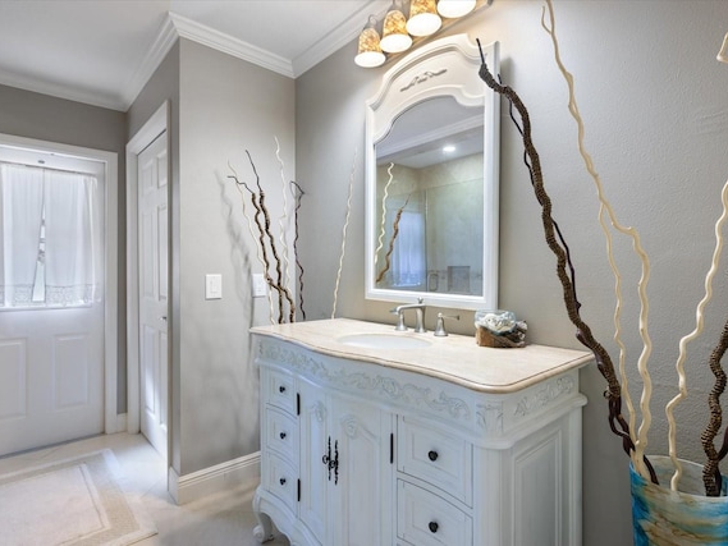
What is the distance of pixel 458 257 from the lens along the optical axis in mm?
1588

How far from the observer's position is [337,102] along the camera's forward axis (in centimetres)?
217

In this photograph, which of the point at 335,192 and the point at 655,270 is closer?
the point at 655,270

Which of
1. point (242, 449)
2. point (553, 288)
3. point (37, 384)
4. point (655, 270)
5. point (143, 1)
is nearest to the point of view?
point (655, 270)

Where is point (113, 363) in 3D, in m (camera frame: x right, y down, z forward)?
(-1.86, 0.67, 2.90)

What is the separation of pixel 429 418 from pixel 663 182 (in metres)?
0.92

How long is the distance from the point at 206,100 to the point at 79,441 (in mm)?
2503

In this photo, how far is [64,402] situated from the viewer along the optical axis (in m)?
2.76

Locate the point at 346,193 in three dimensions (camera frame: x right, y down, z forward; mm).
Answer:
(-97, -430, 2123)

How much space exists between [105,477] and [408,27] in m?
2.86

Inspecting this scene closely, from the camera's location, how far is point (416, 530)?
108 centimetres

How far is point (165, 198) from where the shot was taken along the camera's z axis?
7.80ft

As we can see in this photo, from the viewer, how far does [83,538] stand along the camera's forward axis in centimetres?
175

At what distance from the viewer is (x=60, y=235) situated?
2717 mm

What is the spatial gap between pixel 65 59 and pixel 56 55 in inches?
1.8

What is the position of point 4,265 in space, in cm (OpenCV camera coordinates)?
(-232, -5, 253)

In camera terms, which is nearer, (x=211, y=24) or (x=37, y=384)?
(x=211, y=24)

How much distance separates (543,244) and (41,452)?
10.8 feet

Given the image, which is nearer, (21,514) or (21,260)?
(21,514)

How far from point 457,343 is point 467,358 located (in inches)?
10.0

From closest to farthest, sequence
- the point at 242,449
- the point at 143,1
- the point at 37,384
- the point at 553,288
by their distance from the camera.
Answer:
the point at 553,288 → the point at 143,1 → the point at 242,449 → the point at 37,384

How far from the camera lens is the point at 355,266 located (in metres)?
2.08

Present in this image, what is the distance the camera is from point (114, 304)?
2.88m
